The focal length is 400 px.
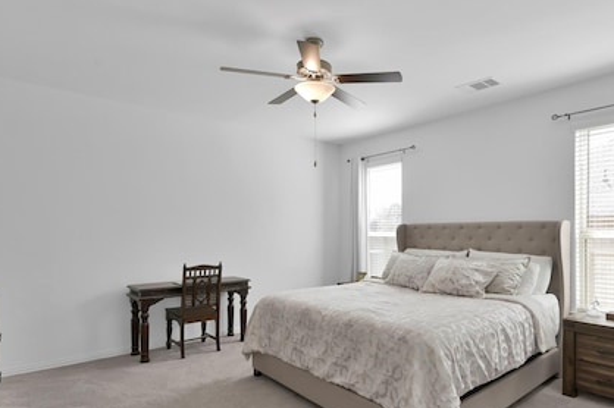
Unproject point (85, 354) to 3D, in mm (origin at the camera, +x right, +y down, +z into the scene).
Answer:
(-2225, 1569, 4426)

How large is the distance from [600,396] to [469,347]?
1457 millimetres

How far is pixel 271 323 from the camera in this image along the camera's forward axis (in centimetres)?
342

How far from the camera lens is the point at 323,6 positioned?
261 cm

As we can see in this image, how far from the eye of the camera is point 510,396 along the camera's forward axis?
8.55 feet

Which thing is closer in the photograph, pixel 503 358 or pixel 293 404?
pixel 503 358

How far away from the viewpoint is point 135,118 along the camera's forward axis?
4.88 meters

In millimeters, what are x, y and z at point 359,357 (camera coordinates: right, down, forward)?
(342, 986, 2489)

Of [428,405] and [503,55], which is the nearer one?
[428,405]

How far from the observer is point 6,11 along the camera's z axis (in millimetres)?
2964

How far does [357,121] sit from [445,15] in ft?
8.26

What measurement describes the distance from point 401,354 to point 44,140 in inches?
159

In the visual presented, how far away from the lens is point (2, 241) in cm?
416

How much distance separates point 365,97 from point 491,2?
1.89m

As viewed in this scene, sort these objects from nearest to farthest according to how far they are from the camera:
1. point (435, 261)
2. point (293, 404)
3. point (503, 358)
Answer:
point (503, 358), point (293, 404), point (435, 261)

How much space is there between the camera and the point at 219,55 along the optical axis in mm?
3419

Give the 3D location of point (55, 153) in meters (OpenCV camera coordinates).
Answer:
(-2.43, -0.47, 4.47)

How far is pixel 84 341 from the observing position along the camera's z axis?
4.44 metres

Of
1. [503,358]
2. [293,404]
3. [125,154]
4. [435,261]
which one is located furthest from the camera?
[125,154]

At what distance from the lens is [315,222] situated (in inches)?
245

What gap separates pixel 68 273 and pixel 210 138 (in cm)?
213

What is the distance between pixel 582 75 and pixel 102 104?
187 inches
